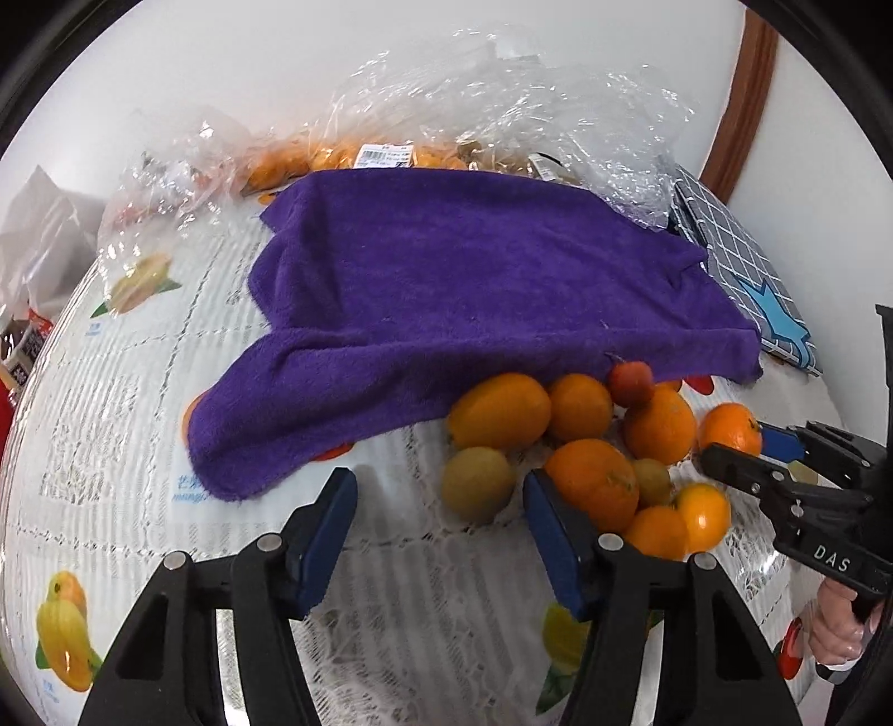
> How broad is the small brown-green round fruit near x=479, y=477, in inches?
1.0in
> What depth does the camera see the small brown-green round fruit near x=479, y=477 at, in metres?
0.111m
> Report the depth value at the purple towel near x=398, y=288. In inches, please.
7.5in
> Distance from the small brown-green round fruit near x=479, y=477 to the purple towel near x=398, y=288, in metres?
0.124m
